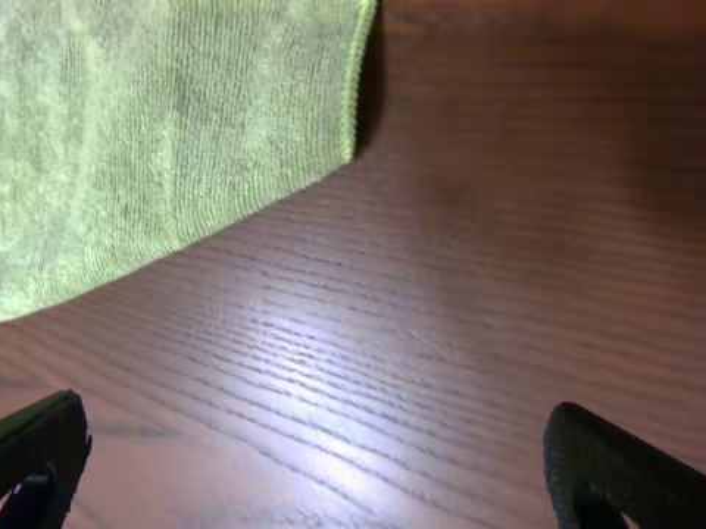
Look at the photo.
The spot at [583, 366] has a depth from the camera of 16cm.
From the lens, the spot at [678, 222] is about 15cm away.
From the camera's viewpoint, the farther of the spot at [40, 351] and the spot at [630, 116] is the spot at [40, 351].
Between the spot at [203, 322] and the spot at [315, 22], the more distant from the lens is the spot at [203, 322].
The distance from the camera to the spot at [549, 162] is 15cm.
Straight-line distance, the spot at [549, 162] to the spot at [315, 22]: 9cm.
